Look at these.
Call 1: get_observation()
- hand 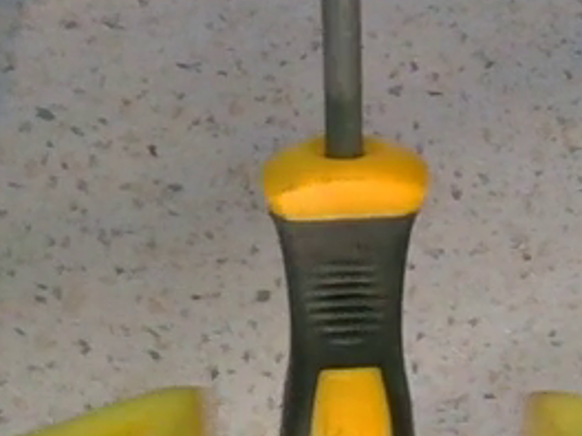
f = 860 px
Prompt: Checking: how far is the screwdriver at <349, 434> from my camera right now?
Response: 0.089 metres

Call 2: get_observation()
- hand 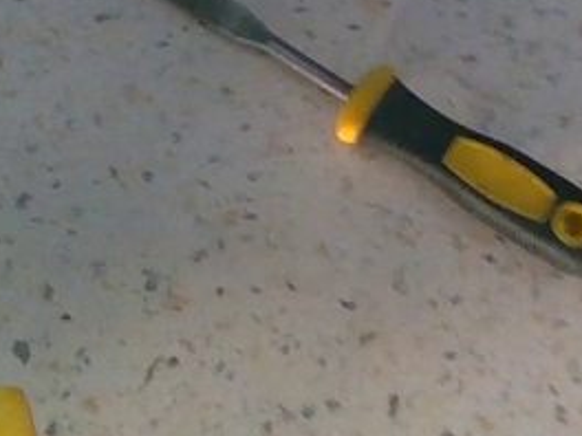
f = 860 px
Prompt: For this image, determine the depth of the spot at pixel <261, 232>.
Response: 0.176 metres

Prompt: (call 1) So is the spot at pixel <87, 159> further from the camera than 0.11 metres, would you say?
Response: Yes

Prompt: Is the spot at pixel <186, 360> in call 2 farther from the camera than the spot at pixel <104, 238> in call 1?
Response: No

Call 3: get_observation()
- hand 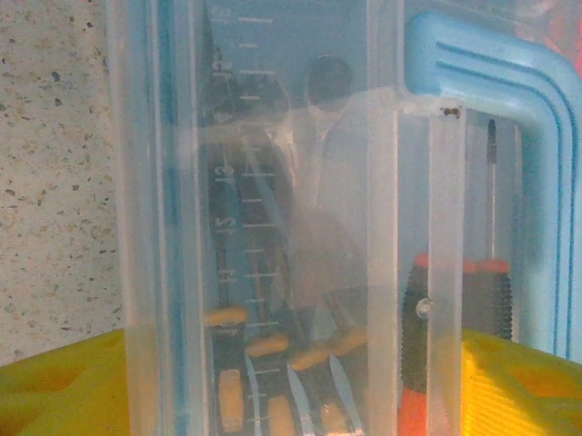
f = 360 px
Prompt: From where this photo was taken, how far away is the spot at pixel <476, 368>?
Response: 0.074 metres

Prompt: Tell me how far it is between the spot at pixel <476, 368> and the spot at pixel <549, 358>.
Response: 0.014 metres

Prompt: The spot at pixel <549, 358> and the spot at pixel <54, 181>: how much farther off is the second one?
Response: 0.092 metres

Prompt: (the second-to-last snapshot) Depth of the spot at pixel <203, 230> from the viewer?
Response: 0.175 metres

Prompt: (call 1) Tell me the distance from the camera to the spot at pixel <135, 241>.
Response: 0.227 metres

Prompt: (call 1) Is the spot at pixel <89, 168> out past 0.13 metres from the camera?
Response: Yes

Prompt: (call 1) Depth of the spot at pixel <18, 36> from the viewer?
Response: 0.231 metres

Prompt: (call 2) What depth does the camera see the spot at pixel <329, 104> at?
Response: 0.178 metres

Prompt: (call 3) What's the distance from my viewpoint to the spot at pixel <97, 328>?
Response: 0.173 metres

